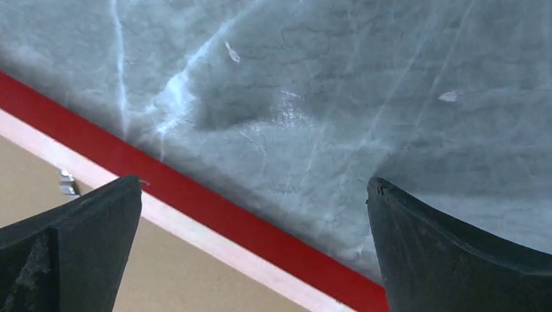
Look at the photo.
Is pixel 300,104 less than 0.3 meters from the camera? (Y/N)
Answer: Y
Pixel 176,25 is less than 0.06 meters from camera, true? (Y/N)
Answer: N
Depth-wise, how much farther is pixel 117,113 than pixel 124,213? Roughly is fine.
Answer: 0.04 meters
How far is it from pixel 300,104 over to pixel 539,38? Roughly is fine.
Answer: 0.08 meters
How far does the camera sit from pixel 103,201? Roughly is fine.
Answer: 0.12 meters
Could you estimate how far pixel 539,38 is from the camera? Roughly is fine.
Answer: 0.11 meters
